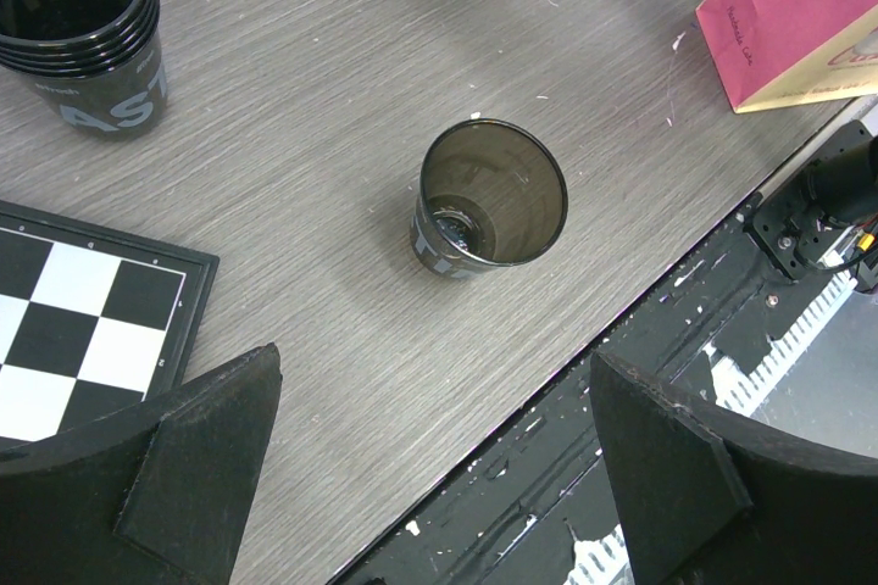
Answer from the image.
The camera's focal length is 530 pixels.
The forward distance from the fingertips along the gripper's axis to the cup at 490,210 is 19.9 cm.
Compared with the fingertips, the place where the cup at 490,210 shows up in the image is higher.
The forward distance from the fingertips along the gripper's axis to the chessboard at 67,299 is 10.3 cm.
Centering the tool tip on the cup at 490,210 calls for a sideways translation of 3.6 cm right.
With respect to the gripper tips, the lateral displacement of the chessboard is 20.6 cm left.
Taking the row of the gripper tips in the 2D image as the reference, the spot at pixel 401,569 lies below it.
